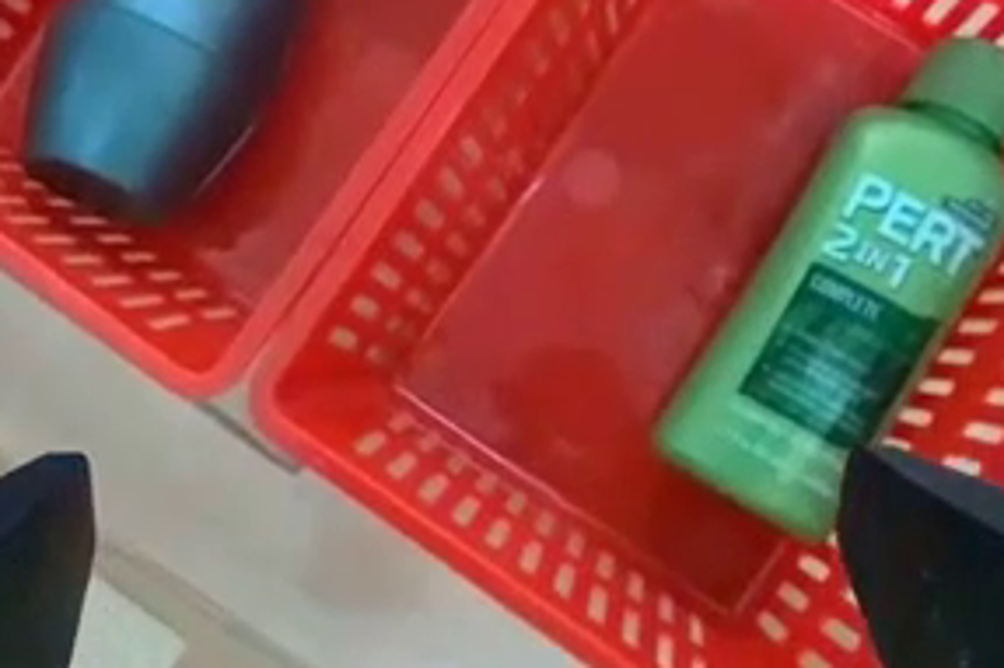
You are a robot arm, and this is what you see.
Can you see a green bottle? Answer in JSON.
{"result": true}

